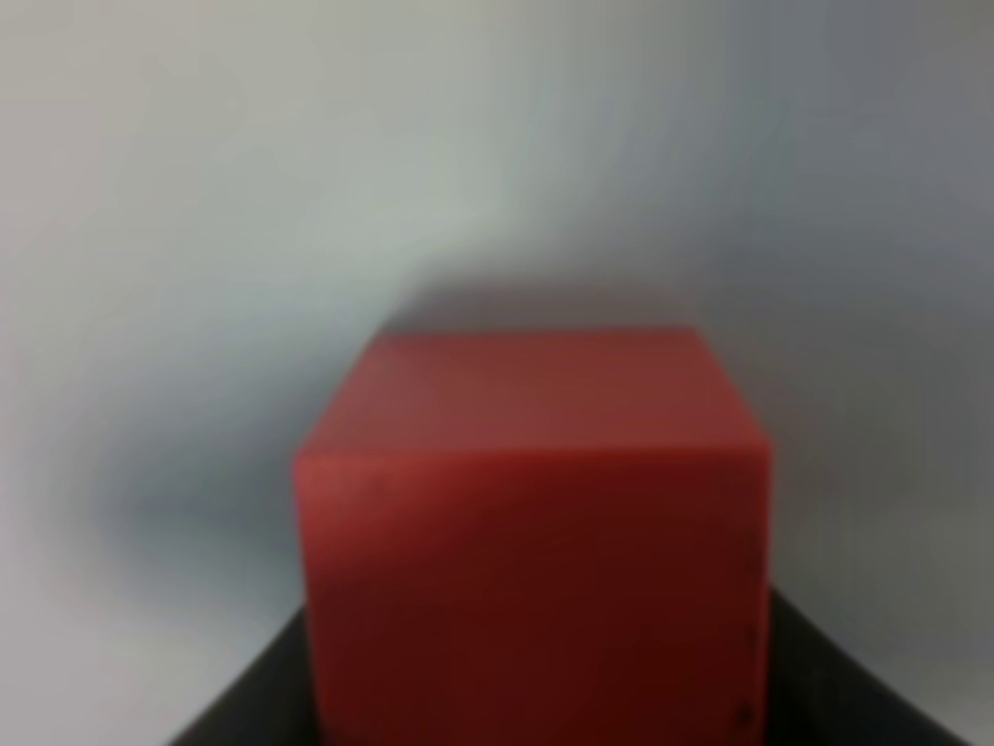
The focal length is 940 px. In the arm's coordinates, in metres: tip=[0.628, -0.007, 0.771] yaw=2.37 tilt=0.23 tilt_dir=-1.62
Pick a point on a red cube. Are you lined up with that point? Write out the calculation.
Red cube: at (530, 535)
Spot straight below the gripper: (519, 610)
Offset right in the image ≈ 0.003 m
Offset up in the image ≈ 0.021 m
Image right, in the arm's axes = (cos(yaw), sin(yaw)) = (cos(2.37), sin(2.37)) = (-0.717, 0.697)
Image up, in the arm's axes = (-sin(yaw), cos(yaw)) = (-0.697, -0.717)
Move = offset right × image right + offset up × image up = 0.003 × (-0.717, 0.697) + 0.021 × (-0.697, -0.717) = (-0.017, -0.013) m
New position = tip + move = (0.628, -0.007) + (-0.017, -0.013) = (0.611, -0.020) m
Length of the move = √((-0.017)² + (-0.013)²) = 0.021 m
Lined up (within 0.02 m)? 0.021 ≥ 0.02, so no
